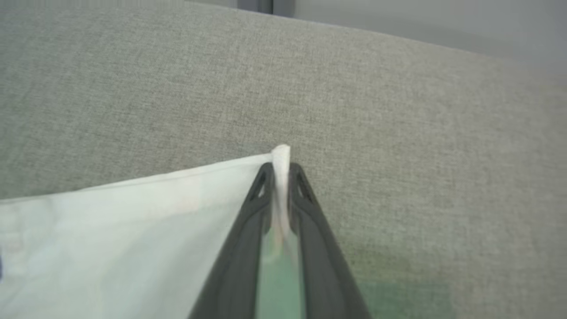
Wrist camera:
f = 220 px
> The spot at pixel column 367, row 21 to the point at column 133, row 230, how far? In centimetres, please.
46.0 centimetres.
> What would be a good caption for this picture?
A dark gripper pinches a fold of white cloth against a grey textured backdrop.
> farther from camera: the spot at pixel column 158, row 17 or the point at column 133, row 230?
The spot at pixel column 158, row 17.
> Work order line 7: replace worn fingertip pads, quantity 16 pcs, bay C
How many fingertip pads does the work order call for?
16 pcs
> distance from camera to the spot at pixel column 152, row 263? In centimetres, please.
8.6 centimetres.
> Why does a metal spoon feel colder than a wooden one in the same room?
Metal conducts heat away from your hand faster than wood does.
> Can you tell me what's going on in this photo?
Two dark gripper fingers are holding up a piece of white fabric by its edge, with a grey, woven-looking surface behind it and a greenish tint near the bottom.
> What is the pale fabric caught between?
The two dark gripper fingers
